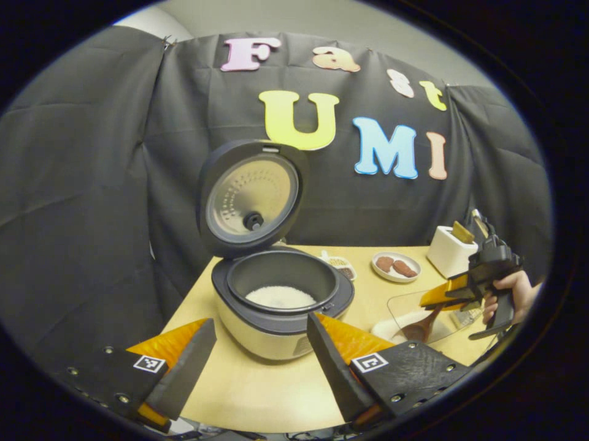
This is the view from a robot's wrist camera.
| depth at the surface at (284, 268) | 18.1 inches |
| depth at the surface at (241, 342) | 11.3 inches |
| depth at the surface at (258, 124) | 27.8 inches |
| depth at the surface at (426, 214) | 36.4 inches |
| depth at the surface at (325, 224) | 34.3 inches |
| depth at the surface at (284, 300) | 16.3 inches |
